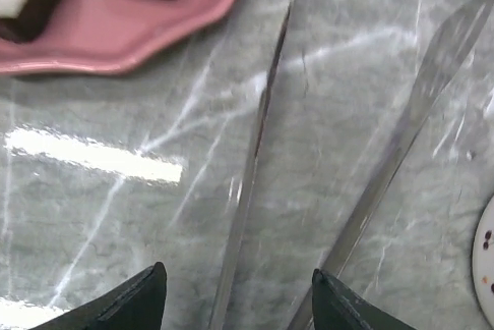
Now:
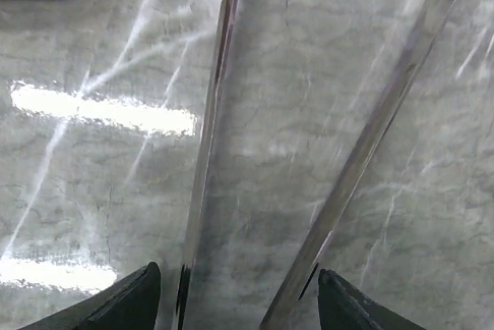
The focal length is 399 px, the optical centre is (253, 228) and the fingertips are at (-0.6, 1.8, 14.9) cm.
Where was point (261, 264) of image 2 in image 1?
[277, 298]
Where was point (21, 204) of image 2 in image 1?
[83, 238]
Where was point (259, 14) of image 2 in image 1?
[283, 100]
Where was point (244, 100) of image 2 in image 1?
[269, 164]
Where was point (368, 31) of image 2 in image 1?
[366, 117]
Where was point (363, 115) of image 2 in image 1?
[362, 181]
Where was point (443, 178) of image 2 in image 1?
[423, 234]
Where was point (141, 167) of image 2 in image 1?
[184, 213]
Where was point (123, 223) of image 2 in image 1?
[165, 258]
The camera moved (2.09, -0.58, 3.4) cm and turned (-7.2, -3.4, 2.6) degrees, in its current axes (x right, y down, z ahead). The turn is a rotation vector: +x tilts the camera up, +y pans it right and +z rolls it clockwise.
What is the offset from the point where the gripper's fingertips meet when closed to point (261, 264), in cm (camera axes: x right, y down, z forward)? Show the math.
Same point in image 1: (277, 298)
Lens distortion: small
With the camera's turn undone = (277, 298) rotated by (7.2, 3.4, -2.6) degrees = (302, 246)
Parallax in x = 302 - 261 = 41 px
Pixels from centre = 302 - 253 = 49 px
Depth = (focal length · move right - pixels from centre · move ahead) / parallax = (399 · 2.09 - 49 · 3.4) / 41 = (833.91 - 166.6) / 41 = 667.31 / 41 = 16.3 cm
Right of the camera = (x - centre x) · depth / focal length = (261 - 253) · 16.3 / 399 = 0.3 cm
Down from the camera = (y - centre y) · depth / focal length = (264 - 228) · 16.3 / 399 = 1.5 cm
Offset = (right, down, depth) - fingertips = (0.3, 1.5, 16.3) - (-0.6, 1.8, 14.9) = (0.9, -0.3, 1.4) cm
Between the fingers? maybe
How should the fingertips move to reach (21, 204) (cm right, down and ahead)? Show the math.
Same point in image 1: (83, 238)
Lens distortion: small
With the camera's turn undone = (83, 238) rotated by (7.2, 3.4, -2.6) degrees = (109, 195)
Parallax in x = 109 - 21 = 88 px
Pixels from centre = 109 - 253 = -144 px
Depth = (focal length · move right - pixels from centre · move ahead) / parallax = (399 · 2.09 - (-144) · 3.4) / 88 = (833.91 - (-489.6)) / 88 = 1323.51 / 88 = 15.0 cm
Right of the camera = (x - centre x) · depth / focal length = (21 - 253) · 15.0 / 399 = -8.7 cm
Down from the camera = (y - centre y) · depth / focal length = (204 - 228) · 15.0 / 399 = -0.9 cm
Offset = (right, down, depth) - fingertips = (-8.7, -0.9, 15.0) - (-0.6, 1.8, 14.9) = (-8.1, -2.7, 0.1) cm
Between the fingers? no
